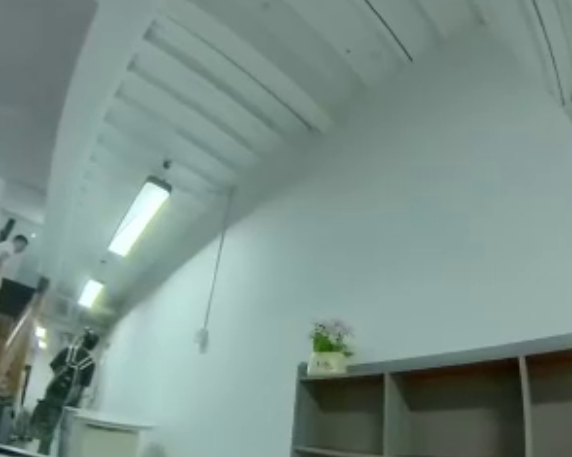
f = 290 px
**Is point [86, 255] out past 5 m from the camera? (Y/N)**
N

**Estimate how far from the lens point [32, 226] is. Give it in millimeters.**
3236 mm

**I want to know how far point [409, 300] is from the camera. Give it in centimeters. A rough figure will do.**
84 cm

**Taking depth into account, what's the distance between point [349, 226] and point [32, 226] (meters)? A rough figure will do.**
4.06 m

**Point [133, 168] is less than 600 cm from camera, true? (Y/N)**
Y

